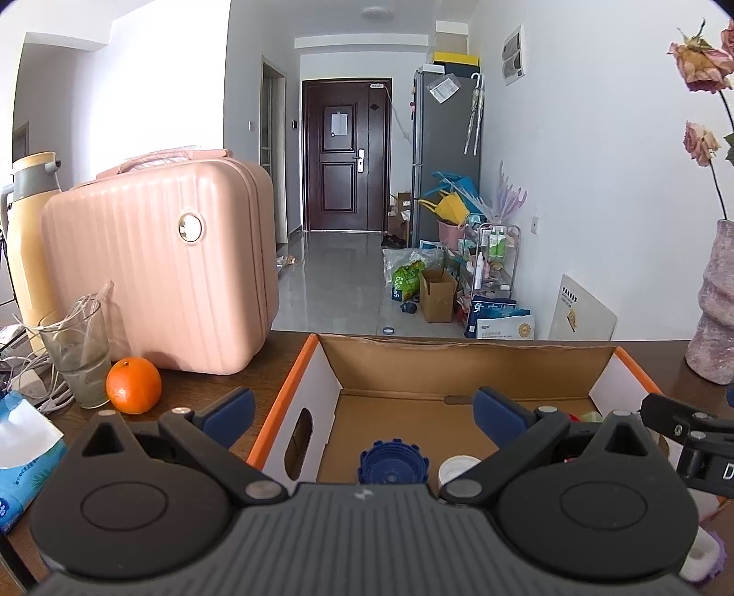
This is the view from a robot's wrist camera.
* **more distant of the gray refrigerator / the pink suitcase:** The gray refrigerator.
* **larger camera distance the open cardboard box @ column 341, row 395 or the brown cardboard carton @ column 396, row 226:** The brown cardboard carton.
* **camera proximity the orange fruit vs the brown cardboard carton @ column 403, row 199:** The orange fruit.
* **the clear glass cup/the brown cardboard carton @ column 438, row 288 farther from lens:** The brown cardboard carton.
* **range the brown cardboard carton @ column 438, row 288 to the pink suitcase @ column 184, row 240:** 192.3 cm.
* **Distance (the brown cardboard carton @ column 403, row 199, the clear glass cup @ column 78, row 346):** 380.2 cm.
